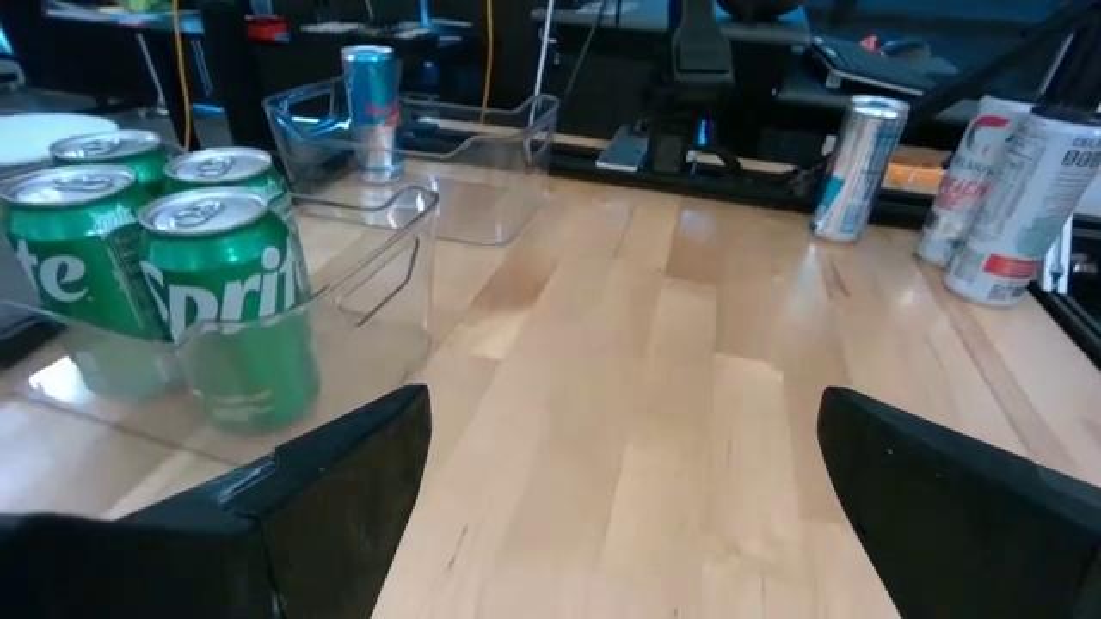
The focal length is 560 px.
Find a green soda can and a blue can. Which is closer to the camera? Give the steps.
Green soda can: pixel (219, 257), depth ≈ 25.5 cm
Blue can: pixel (372, 71), depth ≈ 53.7 cm
Depths: 25.5 < 53.7
Answer: green soda can
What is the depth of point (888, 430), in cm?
8.4
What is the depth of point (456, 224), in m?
0.525
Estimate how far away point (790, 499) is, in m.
0.299
